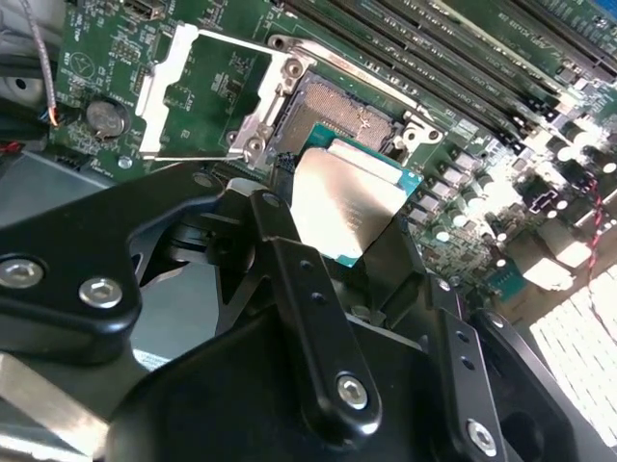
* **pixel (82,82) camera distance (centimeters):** 20
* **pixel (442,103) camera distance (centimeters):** 19
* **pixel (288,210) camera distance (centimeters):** 11
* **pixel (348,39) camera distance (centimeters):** 18
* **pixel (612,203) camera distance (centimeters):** 21
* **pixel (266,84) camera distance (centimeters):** 18
